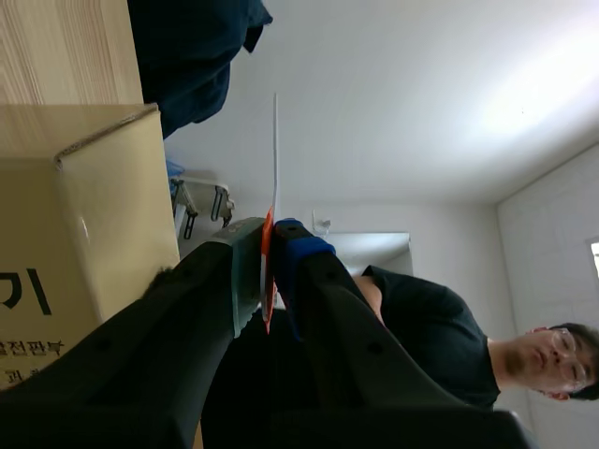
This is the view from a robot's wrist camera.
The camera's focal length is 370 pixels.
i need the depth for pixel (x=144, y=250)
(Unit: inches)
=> Somewhere near 6.9 inches.
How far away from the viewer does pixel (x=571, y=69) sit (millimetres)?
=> Estimated at 1247 millimetres.
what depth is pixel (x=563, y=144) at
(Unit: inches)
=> Somewhere near 67.1 inches.
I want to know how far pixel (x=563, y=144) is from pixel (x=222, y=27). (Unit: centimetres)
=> Estimated: 181.7 centimetres.
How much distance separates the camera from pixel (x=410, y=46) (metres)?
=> The camera is 1.175 metres from pixel (x=410, y=46).
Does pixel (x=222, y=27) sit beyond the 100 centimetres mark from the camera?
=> No
